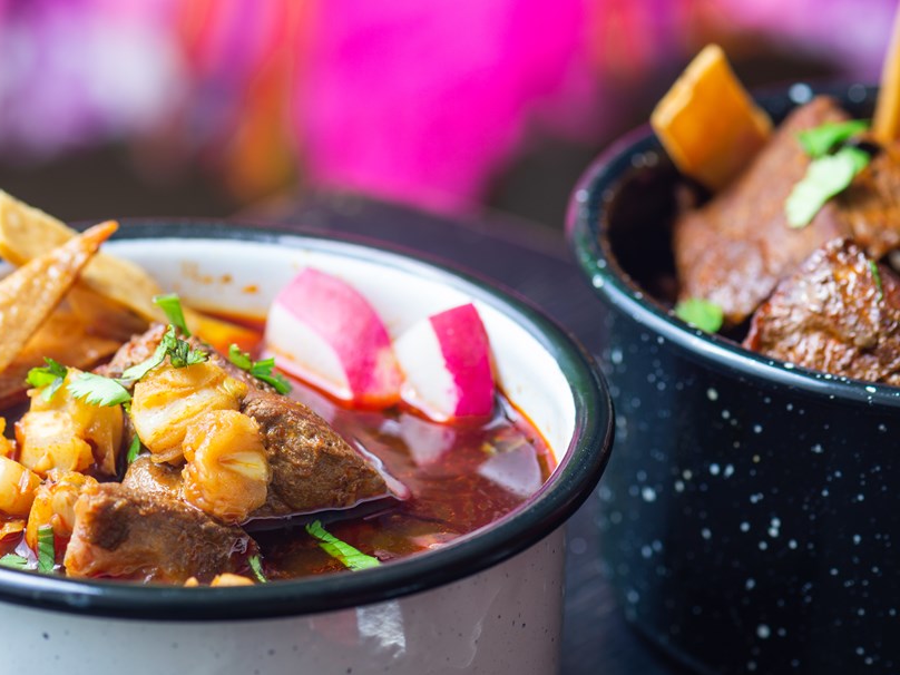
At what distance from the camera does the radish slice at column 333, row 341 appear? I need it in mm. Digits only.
336
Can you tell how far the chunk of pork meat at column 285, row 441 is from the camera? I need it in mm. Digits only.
295
